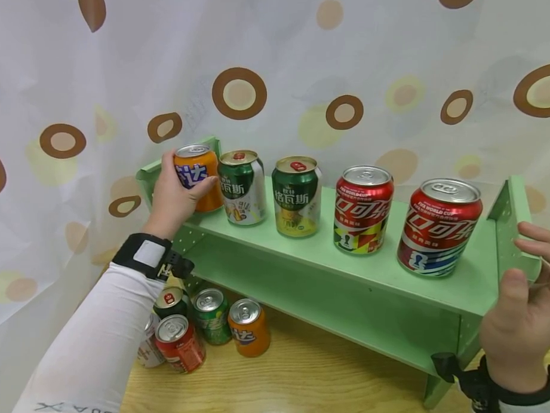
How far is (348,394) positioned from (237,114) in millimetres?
576

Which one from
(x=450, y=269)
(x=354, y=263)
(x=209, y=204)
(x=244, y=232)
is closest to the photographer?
(x=450, y=269)

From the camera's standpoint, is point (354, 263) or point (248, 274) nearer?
point (354, 263)

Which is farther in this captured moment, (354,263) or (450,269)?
(354,263)

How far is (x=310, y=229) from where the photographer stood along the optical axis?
414mm

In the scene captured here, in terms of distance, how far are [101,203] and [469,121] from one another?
810mm

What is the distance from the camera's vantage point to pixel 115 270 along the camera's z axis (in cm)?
36.6

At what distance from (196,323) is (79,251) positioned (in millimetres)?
290

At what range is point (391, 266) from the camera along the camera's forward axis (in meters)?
0.366

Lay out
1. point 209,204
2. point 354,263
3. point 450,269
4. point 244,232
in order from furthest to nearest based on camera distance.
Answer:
point 209,204
point 244,232
point 354,263
point 450,269

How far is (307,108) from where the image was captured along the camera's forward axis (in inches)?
22.88

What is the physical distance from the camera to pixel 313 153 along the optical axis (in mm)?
636

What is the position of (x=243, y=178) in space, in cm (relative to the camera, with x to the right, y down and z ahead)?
(-4.3, -4.3, 40.8)

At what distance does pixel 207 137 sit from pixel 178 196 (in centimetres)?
20.5

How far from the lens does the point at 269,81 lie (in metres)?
0.545

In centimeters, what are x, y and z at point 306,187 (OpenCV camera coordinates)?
(4.0, -2.7, 38.2)

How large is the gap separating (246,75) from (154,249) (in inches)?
14.65

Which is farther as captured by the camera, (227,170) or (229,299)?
(229,299)

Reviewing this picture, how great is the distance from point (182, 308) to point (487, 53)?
75.1cm

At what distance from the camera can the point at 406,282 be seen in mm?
340

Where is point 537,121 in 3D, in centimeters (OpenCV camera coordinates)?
(49.1, -17.6, 56.1)

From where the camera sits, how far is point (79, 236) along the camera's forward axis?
1.967 ft

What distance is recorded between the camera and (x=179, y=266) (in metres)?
0.435
